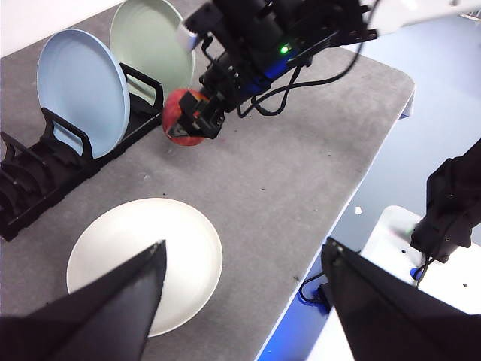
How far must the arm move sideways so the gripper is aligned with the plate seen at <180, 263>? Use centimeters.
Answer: 9.2 centimeters left
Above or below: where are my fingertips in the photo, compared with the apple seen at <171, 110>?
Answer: Below
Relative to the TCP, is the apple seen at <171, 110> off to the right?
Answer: Nope
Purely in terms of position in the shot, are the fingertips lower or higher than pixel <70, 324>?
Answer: Higher
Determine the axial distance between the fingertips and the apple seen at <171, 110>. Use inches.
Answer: 14.6 inches
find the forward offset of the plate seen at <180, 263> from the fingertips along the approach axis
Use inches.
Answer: 11.6 inches
